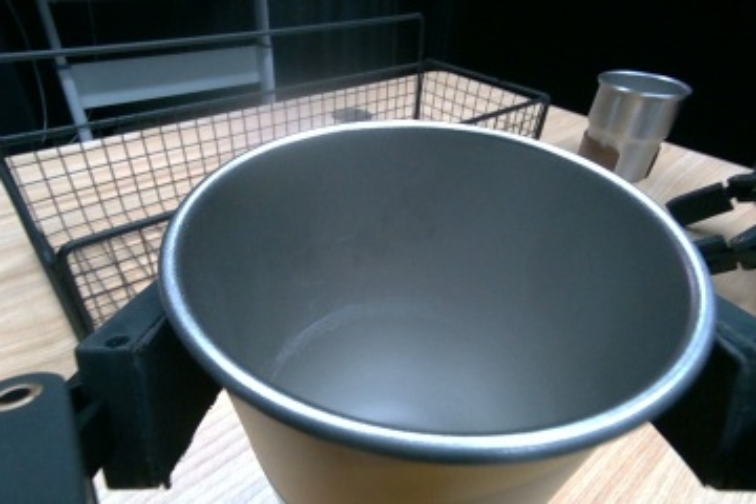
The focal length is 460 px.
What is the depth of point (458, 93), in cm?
63.0
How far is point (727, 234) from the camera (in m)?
0.360
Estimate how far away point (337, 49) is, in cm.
237.2
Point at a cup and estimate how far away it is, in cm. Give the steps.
Pixel: (639, 97)
Endpoints: (594, 100), (665, 136)
Size in pixels = sqrt((665 - 594)^2 + (136 - 100)^2) = 80 px
Real size: about 6.9 cm
Distance = focal length * real size / size in pixels = 460 * 6.9 / 80 = 39.7 cm
